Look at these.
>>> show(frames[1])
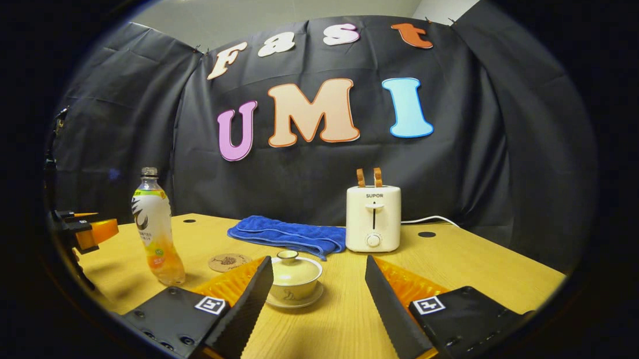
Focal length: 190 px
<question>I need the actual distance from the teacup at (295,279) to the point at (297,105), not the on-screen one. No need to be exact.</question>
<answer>The actual distance between the teacup at (295,279) and the point at (297,105) is close to 79 cm.</answer>
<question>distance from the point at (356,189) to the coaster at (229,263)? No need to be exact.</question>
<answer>The distance of the point at (356,189) from the coaster at (229,263) is about 35 cm.</answer>
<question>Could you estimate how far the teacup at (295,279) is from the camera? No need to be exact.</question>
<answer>The distance from the camera to the teacup at (295,279) is 20 cm.</answer>
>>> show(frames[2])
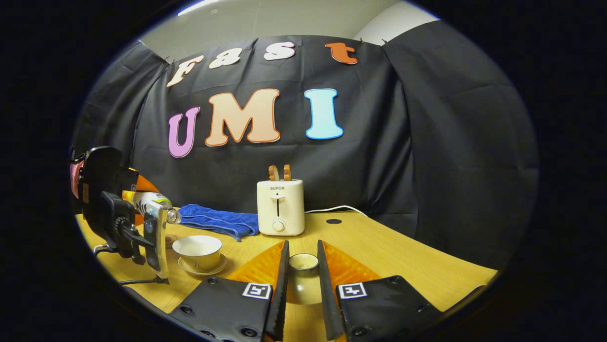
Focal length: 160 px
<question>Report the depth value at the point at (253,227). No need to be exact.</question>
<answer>The point at (253,227) lies at roughly 44 cm from the camera.</answer>
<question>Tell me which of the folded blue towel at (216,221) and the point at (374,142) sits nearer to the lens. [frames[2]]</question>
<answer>When the folded blue towel at (216,221) and the point at (374,142) are compared by distance to the camera, the closer is the folded blue towel at (216,221).</answer>
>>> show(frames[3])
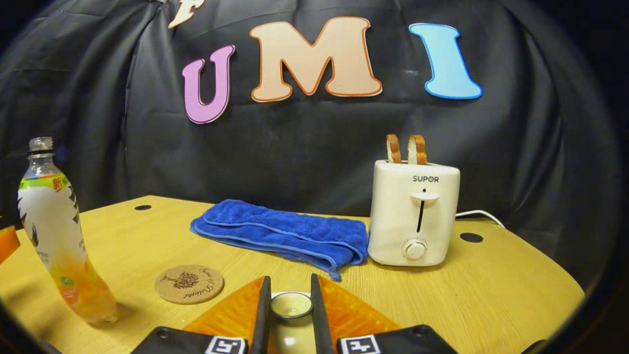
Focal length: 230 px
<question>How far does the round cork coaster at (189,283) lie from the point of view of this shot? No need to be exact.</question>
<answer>The z-distance from the camera to the round cork coaster at (189,283) is 23 cm.</answer>
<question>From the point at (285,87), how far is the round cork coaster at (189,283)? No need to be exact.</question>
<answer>In the real scene, the point at (285,87) and the round cork coaster at (189,283) are separated by 65 cm, point to point.</answer>
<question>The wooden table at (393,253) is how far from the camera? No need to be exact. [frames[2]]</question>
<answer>The wooden table at (393,253) has a depth from the camera of 26 cm.</answer>
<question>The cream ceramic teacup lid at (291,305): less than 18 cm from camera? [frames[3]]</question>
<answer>yes</answer>
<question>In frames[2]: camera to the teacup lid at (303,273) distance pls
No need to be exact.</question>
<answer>From where the picture was taken, the teacup lid at (303,273) is about 10 cm away.</answer>
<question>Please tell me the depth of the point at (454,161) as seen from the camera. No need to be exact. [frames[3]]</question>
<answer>The estimated depth of the point at (454,161) from the camera is 54 cm.</answer>
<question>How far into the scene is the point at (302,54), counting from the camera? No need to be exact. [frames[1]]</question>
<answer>The point at (302,54) is at a depth of 80 cm.</answer>
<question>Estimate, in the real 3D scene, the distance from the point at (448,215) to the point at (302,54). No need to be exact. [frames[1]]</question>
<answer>The point at (448,215) and the point at (302,54) are 114 cm apart.</answer>
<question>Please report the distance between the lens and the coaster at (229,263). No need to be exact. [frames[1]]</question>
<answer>The photo places the coaster at (229,263) at a depth of 33 cm.</answer>
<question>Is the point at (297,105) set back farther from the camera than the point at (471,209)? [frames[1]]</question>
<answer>yes</answer>
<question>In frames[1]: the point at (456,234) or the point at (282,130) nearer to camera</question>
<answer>When the point at (456,234) and the point at (282,130) are compared by distance to the camera, the closer is the point at (456,234).</answer>
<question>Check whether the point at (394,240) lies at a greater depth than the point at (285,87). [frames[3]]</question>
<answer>no</answer>
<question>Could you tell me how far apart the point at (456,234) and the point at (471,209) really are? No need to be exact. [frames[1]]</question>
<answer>Measured point to point, the point at (456,234) and the point at (471,209) are 23 cm apart.</answer>
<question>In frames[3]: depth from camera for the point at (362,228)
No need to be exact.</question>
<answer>Along the camera's viewing axis, the point at (362,228) is 44 cm out.</answer>
